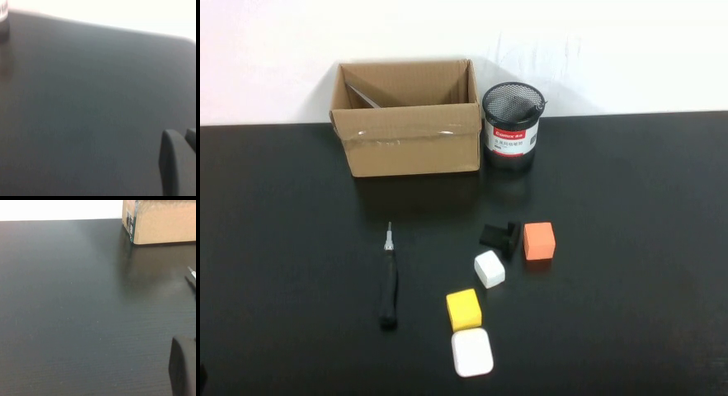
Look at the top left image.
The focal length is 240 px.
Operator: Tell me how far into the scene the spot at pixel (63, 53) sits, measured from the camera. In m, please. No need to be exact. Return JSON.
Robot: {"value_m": 0.46}
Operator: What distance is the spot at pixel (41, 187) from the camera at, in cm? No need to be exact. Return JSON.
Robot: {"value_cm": 26}
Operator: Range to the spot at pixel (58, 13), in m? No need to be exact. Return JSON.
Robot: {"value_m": 0.58}
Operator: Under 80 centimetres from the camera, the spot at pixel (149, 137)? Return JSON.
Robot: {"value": true}
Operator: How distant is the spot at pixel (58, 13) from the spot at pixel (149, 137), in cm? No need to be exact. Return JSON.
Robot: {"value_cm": 38}
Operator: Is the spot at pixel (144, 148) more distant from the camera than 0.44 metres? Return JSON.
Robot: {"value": false}
